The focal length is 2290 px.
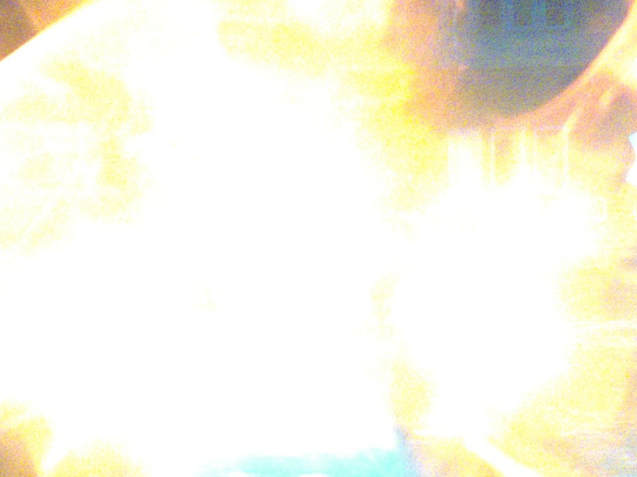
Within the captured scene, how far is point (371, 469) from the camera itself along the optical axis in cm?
797

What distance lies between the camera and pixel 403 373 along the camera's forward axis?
8059mm

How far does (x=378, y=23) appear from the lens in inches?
2116

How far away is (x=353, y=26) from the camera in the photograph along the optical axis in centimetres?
5382

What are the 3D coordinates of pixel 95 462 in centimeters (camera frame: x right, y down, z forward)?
(-79, 79, 806)

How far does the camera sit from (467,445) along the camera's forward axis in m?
8.04

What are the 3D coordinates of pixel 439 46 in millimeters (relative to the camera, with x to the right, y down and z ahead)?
(2818, -4449, 53414)

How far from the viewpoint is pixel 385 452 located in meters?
8.00

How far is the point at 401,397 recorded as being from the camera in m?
8.04

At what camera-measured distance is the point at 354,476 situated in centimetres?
799

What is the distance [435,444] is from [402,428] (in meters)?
0.14

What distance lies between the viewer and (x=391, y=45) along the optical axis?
53740 mm

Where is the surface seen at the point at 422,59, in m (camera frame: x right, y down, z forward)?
(2.43, -4.16, 53.48)
